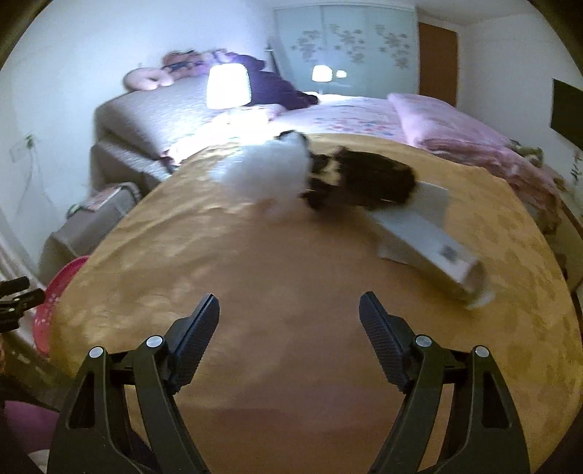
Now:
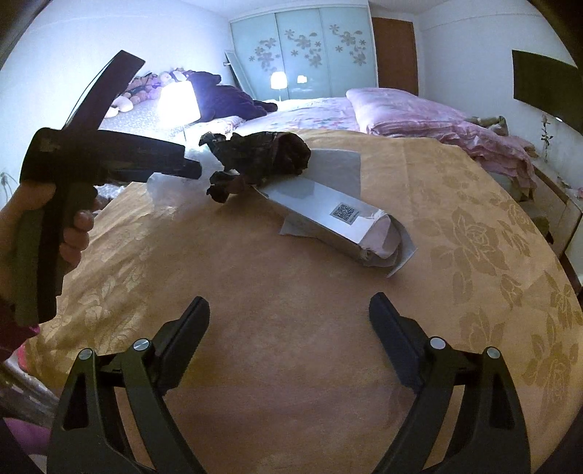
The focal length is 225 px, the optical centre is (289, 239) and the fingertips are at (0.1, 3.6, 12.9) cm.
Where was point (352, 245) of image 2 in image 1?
[451, 282]
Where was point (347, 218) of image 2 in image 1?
[450, 259]
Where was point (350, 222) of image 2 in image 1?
[452, 263]
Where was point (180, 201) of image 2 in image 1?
[260, 199]
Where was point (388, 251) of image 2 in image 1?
[473, 289]
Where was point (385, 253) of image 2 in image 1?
[471, 291]
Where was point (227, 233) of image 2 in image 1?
[325, 247]
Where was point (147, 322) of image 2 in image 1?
[250, 339]
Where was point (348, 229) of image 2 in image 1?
[451, 269]
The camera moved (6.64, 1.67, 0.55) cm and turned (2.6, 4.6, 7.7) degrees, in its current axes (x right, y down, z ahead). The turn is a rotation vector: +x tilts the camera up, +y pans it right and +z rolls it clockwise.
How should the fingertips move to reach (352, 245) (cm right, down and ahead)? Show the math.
Match in image 1: (451, 282)
Lens distortion: too large to triangulate
Depth ≈ 12.2 cm
Right of the camera = (x − centre x) × depth / focal length = (352 − 289) × 12.2 / 225 = 3.4 cm
Down from the camera = (y − centre y) × depth / focal length = (245 − 239) × 12.2 / 225 = 0.3 cm
From the fingertips = (right, down, depth) − fingertips = (3.4, 0.3, 12.2) − (0.1, 3.6, 12.9) = (3.3, -3.3, -0.7) cm
Between the fingers? no
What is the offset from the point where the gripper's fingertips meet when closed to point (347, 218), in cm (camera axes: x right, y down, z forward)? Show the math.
Match in image 1: (450, 259)
Lens distortion: too large to triangulate
Depth ≈ 12.5 cm
Right of the camera = (x − centre x) × depth / focal length = (347 − 289) × 12.5 / 225 = 3.2 cm
Down from the camera = (y − centre y) × depth / focal length = (218 − 239) × 12.5 / 225 = -1.2 cm
From the fingertips = (right, down, depth) − fingertips = (3.2, -1.2, 12.5) − (0.1, 3.6, 12.9) = (3.1, -4.8, -0.4) cm
Between the fingers? no
